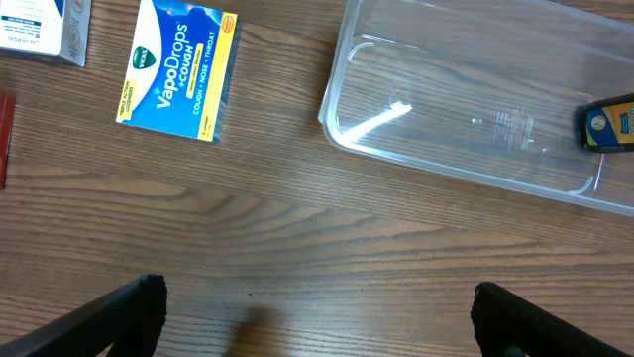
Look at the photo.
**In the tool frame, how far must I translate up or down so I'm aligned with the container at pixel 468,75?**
Up 2.4 centimetres

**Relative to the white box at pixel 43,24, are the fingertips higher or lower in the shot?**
Lower

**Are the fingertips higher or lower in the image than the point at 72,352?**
Higher

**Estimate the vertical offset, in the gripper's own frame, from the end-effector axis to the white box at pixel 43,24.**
Up 7.1 centimetres

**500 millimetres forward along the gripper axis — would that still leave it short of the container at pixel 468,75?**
No

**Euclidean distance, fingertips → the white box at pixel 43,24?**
Around 30.9 centimetres

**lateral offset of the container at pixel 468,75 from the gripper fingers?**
Right 15.2 centimetres

